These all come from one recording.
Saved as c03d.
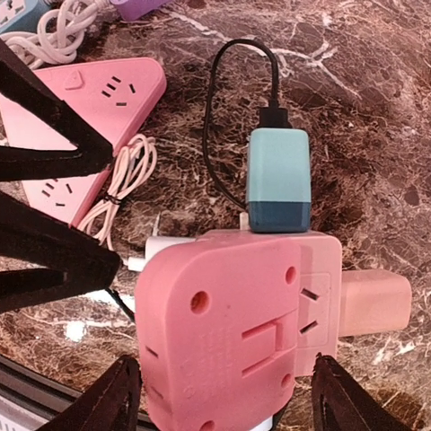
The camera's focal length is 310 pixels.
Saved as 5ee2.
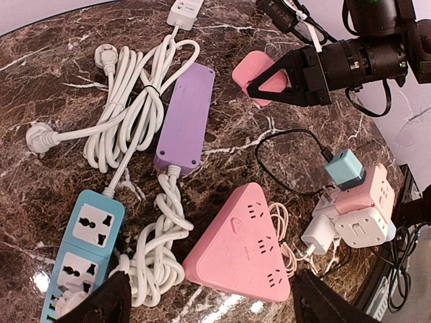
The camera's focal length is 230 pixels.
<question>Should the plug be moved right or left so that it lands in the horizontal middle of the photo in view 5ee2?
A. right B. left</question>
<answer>A.</answer>
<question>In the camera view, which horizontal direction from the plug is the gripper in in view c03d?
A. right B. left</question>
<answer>A.</answer>
